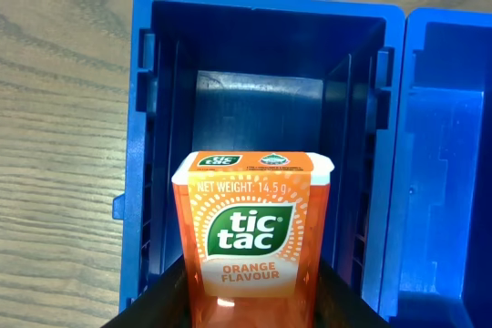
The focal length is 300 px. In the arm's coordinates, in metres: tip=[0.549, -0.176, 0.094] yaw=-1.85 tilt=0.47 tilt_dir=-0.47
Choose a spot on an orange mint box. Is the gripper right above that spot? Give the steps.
Orange mint box: at (252, 232)
Going straight down, the gripper lands at: (246, 274)
Error right in the picture: about 0.001 m
Error up in the picture: about 0.019 m
Picture right, in the arm's axes = (cos(yaw), sin(yaw)) = (cos(-1.85), sin(-1.85)) = (-0.276, -0.961)
Picture up, in the arm's axes = (-sin(yaw), cos(yaw)) = (0.961, -0.276)
Move = error right * picture right + error up * picture up = 0.001 * (-0.276, -0.961) + 0.019 * (0.961, -0.276) = (0.018, -0.006) m
Goal = tip + move = (0.549, -0.176) + (0.018, -0.006) = (0.567, -0.182) m
Distance to move = sqrt(0.018^2 + (-0.006)^2) = 0.019 m
Lined up (within 0.02 m)? 0.019 < 0.02, so yes
